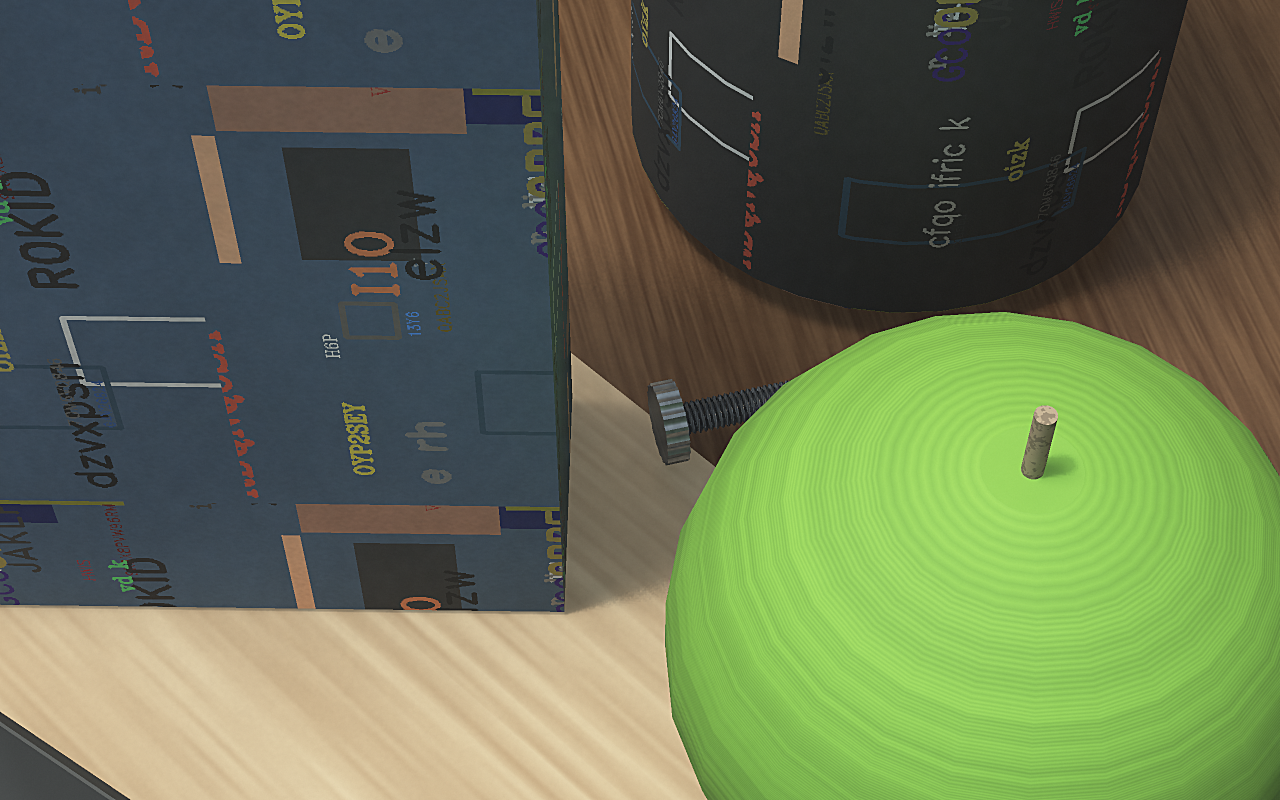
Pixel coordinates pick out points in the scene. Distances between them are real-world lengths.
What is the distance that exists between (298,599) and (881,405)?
99mm

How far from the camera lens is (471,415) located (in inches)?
11.29

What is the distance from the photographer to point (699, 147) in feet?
1.120

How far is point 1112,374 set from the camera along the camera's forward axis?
26.5cm

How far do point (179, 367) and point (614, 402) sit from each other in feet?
0.276

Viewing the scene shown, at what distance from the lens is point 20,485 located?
11.84 inches

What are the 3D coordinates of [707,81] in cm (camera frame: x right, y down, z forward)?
(0.9, -4.5, 32.9)

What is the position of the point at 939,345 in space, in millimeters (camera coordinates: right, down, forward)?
(34, -6, 269)

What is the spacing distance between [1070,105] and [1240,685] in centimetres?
9.9

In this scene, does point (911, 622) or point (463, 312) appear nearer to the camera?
point (911, 622)

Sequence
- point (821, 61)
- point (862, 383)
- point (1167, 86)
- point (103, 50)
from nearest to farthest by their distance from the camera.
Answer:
1. point (103, 50)
2. point (862, 383)
3. point (821, 61)
4. point (1167, 86)

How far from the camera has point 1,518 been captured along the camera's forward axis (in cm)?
30.7

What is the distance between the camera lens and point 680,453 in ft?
1.094

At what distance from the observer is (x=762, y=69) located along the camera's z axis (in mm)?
318

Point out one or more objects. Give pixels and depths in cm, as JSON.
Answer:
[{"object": "bolt", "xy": [697, 415], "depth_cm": 33.6}]

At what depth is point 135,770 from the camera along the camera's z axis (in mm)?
311

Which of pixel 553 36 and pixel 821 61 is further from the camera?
pixel 821 61

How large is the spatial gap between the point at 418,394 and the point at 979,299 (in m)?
0.103
